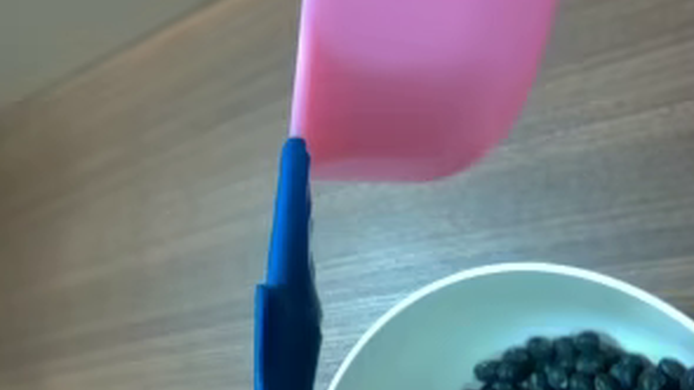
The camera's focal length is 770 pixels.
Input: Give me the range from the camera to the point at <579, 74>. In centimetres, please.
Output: It's 36.6 cm away.
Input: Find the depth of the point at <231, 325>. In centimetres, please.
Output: Close to 47.7 cm.
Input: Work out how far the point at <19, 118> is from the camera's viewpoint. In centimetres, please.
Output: I'd say 73.6 cm.
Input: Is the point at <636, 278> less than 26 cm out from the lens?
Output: no
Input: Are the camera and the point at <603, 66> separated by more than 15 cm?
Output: yes
